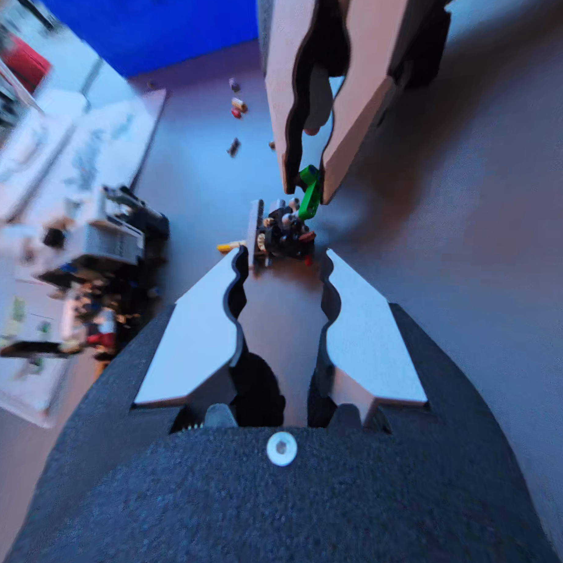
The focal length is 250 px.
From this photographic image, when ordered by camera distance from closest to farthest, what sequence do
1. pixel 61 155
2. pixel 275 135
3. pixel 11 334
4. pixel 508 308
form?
pixel 508 308
pixel 275 135
pixel 11 334
pixel 61 155

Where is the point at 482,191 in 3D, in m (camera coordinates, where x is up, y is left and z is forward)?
(0.054, -0.120, 0.144)

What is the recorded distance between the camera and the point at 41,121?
414 mm

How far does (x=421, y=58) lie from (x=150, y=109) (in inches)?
12.36

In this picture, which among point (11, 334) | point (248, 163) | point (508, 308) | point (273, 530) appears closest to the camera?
point (273, 530)

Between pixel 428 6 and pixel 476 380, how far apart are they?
163mm

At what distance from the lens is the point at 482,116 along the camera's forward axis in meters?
0.156

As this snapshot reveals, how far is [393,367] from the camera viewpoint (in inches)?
2.76

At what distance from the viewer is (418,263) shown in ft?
0.478

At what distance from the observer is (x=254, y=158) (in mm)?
220

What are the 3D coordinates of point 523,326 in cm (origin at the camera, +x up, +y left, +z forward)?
(-2.2, -12.0, 12.0)

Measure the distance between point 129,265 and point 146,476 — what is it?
0.183 metres

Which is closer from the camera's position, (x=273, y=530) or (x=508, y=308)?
(x=273, y=530)

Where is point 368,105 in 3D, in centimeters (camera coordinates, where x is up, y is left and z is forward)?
(8.3, -4.1, 11.3)

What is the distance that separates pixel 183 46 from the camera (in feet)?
0.968

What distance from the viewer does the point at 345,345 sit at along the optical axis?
77mm

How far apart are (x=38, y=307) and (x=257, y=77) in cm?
33.3

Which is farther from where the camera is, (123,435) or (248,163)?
(248,163)

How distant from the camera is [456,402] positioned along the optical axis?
62mm

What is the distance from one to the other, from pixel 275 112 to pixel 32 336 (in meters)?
0.319

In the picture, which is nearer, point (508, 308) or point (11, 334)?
point (508, 308)

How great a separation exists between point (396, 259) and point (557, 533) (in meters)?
0.132

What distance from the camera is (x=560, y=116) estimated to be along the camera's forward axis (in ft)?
0.456
